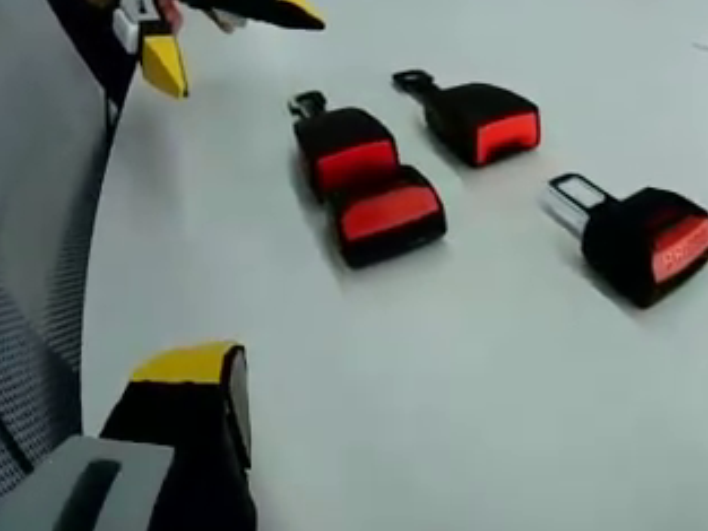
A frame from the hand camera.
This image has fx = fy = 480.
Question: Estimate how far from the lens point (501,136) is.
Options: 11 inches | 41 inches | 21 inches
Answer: 11 inches

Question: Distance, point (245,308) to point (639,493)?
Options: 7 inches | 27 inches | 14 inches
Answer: 7 inches

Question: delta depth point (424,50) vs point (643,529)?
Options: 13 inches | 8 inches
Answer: 13 inches

